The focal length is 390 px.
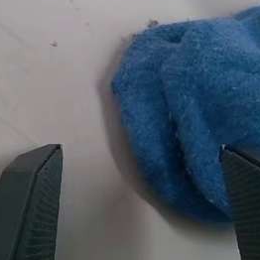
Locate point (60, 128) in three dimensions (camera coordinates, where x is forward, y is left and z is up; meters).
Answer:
(0.114, 0.020, 0.000)

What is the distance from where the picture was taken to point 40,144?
4.22 inches

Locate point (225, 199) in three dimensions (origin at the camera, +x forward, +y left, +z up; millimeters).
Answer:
(121, -29, -21)

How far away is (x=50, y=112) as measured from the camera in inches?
4.51

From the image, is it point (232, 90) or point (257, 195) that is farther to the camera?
point (232, 90)

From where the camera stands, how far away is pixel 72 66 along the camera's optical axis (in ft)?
0.416

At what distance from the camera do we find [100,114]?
0.123 m

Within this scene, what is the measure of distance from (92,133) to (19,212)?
0.160ft

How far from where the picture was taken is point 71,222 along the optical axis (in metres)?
0.100

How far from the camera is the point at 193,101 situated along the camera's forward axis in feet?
0.412

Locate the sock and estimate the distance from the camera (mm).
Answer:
[225, 102], 122 mm

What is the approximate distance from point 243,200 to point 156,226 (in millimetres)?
31

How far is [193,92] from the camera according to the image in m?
0.127

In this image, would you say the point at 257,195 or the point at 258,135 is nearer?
the point at 257,195

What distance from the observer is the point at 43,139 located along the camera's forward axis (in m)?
0.109

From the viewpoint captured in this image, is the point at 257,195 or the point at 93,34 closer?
the point at 257,195

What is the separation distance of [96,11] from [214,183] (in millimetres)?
75

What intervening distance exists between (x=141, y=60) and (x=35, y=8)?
0.132 feet
